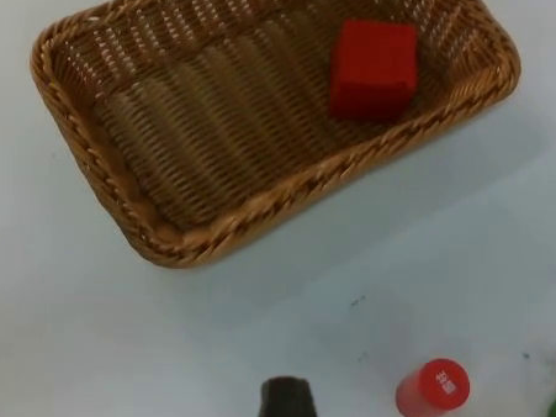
Would the gripper, opening to 4 centimeters, be wide enough for the red block at pixel <375, 56>? Return a boolean.

false

To put the basket at pixel <184, 88> where the red cylinder is, should it go right or left in the photo?

right

Is the basket at pixel <184, 88> to the right of the red block at pixel <375, 56> or to the left of it, in the image?

left

In the image, should the red cylinder move up or down to reach the red block at pixel <375, 56>?

up

In this photo, which way must the basket at pixel <184, 88> travel vertically to reach the red cylinder: up or down?

down

Is the red cylinder under 4 centimeters wide? Return a boolean.

true

